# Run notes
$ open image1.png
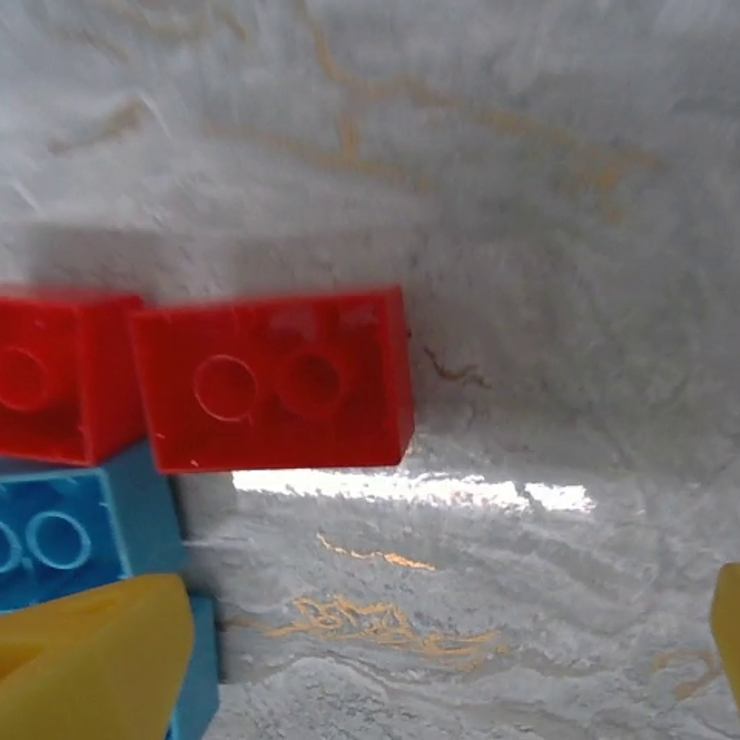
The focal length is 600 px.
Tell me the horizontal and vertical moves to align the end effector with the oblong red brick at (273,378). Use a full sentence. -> Along its own axes, the gripper should go toward the oblong red brick at (273,378) by 1.3 inches to the left and 0.9 inches up.
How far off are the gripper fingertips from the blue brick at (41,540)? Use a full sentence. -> The straight-line distance between the gripper tips and the blue brick at (41,540) is 3.5 inches.
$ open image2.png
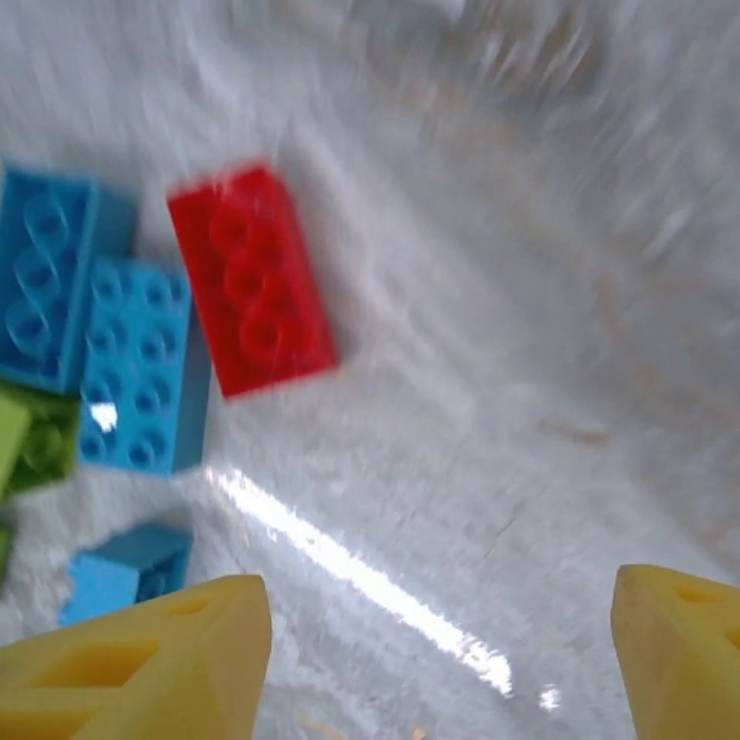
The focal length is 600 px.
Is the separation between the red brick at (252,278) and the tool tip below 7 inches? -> yes
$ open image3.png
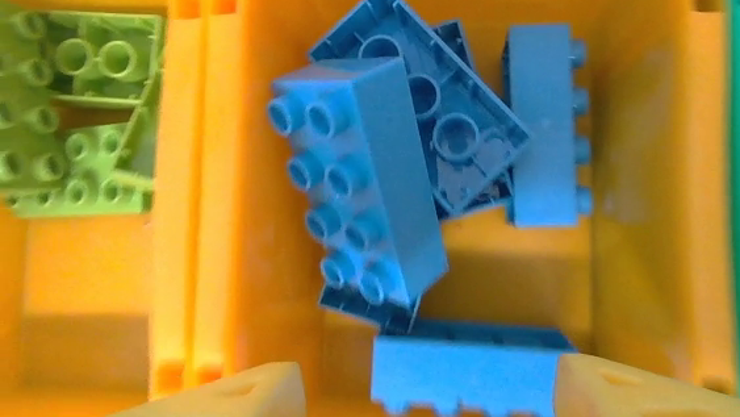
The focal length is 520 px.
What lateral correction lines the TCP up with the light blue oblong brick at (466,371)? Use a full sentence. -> Lining my fingers up with the light blue oblong brick at (466,371) takes a sideways move of 0.5 inches to the right.
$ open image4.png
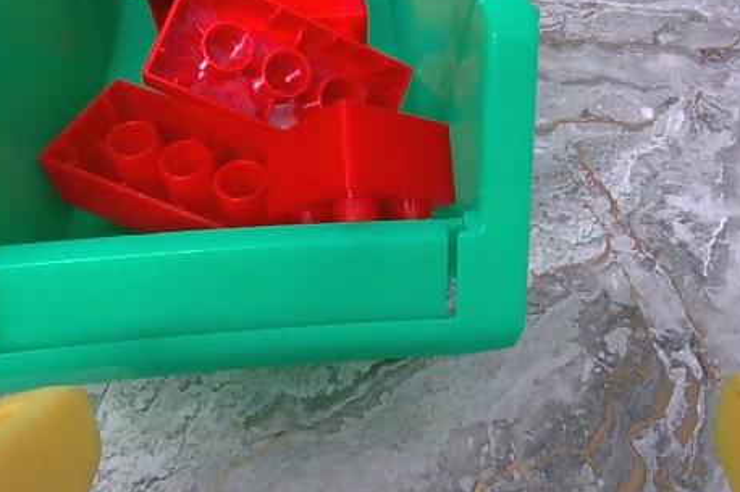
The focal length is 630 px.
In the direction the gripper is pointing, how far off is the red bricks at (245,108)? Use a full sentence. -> The forward offset of the red bricks at (245,108) from the gripper's fingertips along the approach axis is 3.3 inches.
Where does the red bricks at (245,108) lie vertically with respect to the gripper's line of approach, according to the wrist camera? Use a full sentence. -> Seen from the wrist camera, the red bricks at (245,108) sit off the gripper axis vertically, at 0.7 inches up.
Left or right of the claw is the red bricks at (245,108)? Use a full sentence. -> With the gripper as reference, the red bricks at (245,108) sit to the left.
